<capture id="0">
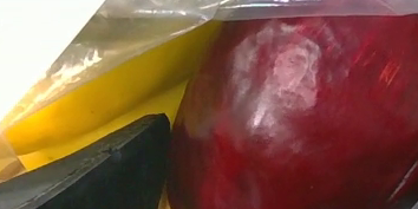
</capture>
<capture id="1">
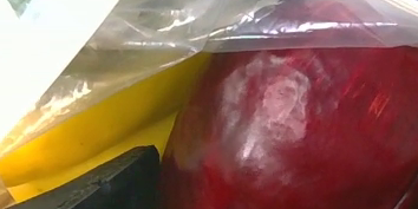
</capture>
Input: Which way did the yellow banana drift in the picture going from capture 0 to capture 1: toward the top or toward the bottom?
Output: toward the bottom
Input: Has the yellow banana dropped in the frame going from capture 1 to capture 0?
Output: no
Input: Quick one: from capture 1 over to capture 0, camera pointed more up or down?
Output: down
